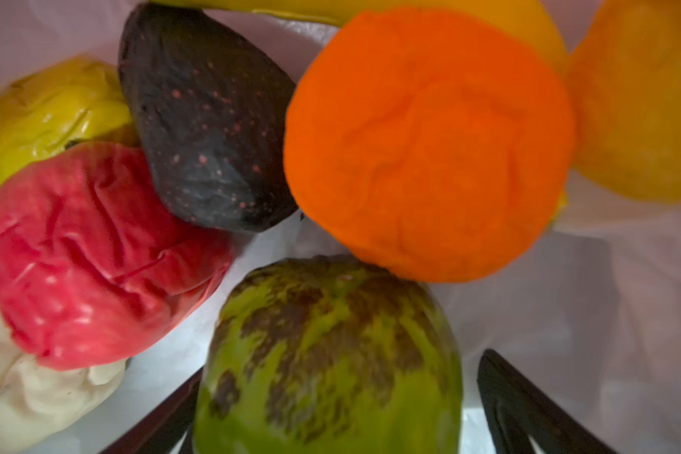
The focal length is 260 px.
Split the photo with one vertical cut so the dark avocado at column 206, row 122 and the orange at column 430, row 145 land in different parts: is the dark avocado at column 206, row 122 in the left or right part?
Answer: Left
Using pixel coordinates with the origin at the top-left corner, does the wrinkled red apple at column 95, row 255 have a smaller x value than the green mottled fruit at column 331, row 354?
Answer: Yes
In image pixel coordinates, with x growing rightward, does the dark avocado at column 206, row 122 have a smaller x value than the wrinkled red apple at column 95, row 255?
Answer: No
